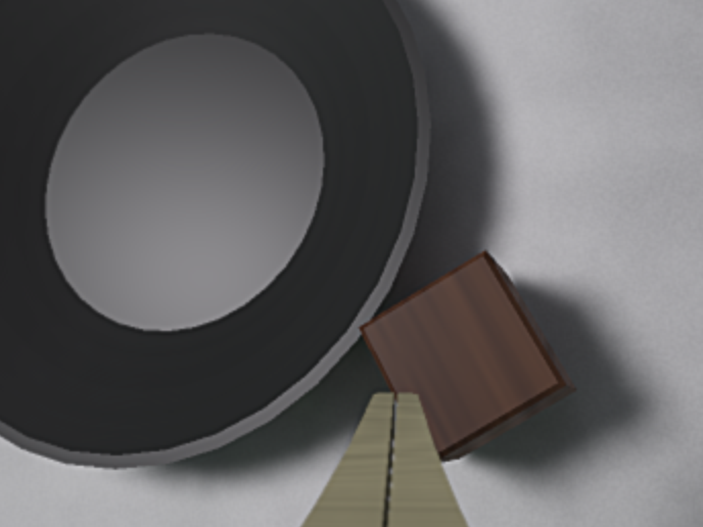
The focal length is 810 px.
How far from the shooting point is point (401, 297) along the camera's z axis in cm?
20.0

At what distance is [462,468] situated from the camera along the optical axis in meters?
0.19

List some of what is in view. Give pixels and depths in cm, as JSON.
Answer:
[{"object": "cube", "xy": [469, 356], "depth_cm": 16.0}, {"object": "plate", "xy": [162, 180], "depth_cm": 22.4}]

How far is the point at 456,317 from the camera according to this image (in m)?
0.16

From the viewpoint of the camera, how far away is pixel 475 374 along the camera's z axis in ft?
0.52
